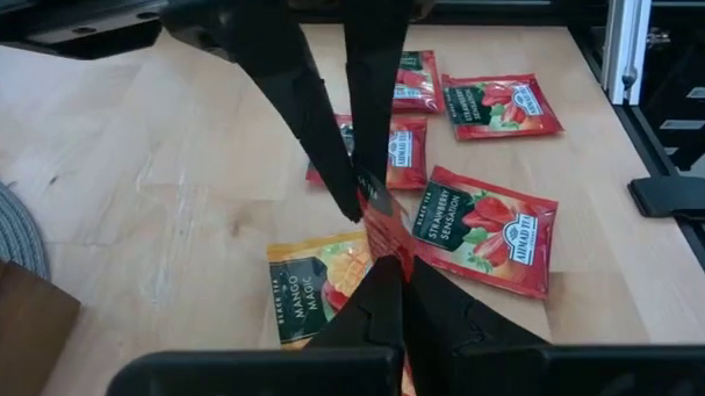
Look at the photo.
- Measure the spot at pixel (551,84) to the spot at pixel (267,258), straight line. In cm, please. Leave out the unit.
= 25.2
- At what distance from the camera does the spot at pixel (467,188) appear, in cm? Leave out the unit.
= 22.8
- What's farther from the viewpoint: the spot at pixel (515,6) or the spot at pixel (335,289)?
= spot at pixel (515,6)
